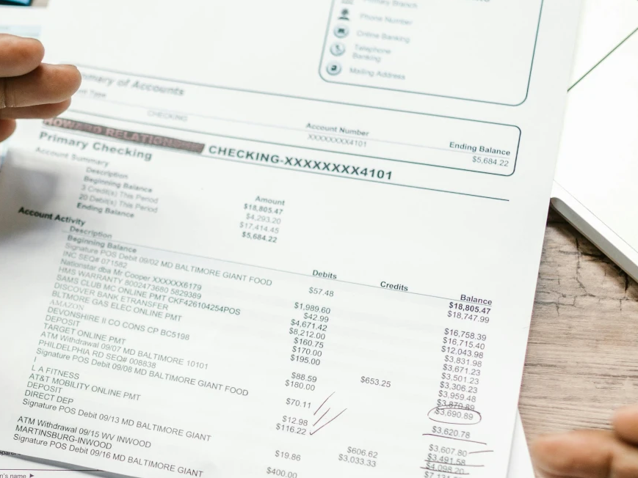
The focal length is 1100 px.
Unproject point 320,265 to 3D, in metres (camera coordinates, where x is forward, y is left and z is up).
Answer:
(0.63, 0.00, -0.02)

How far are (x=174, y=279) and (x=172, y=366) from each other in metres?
0.05

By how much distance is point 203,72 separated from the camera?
669mm

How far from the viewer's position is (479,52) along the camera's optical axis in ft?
2.24

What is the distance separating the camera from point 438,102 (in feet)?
2.21

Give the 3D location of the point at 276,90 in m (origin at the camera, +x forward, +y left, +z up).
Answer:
(0.67, 0.03, 0.09)

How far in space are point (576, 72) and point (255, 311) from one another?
9.3 inches

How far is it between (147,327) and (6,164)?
14 centimetres

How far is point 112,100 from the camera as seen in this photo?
0.66m

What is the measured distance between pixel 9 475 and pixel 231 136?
0.24 meters

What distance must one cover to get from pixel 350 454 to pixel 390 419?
3 cm

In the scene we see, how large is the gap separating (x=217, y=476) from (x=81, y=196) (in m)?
0.19

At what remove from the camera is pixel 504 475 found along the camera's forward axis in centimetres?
61

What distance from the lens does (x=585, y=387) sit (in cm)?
65

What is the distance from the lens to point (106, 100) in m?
0.66

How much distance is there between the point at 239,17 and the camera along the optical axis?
68 centimetres

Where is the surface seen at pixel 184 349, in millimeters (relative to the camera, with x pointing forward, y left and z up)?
(609, 75, -62)

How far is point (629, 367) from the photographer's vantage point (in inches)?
25.7
